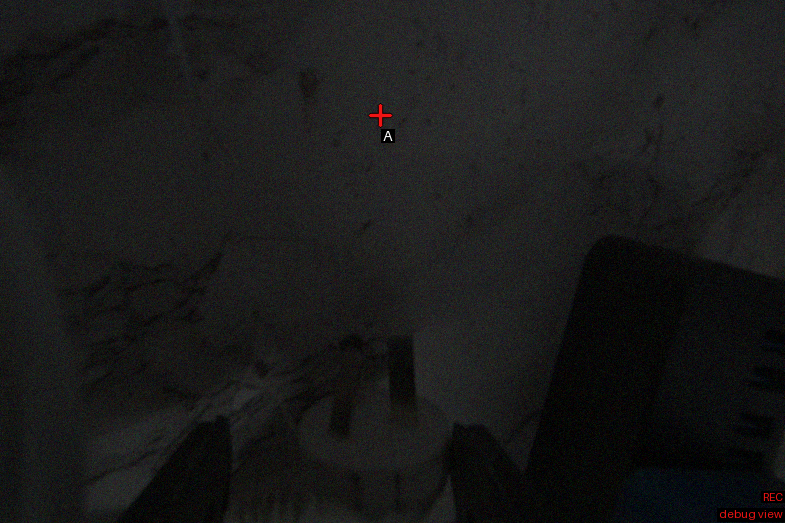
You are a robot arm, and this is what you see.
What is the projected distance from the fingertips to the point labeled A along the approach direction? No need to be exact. 2 in
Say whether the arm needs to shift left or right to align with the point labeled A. right
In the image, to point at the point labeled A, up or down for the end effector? up
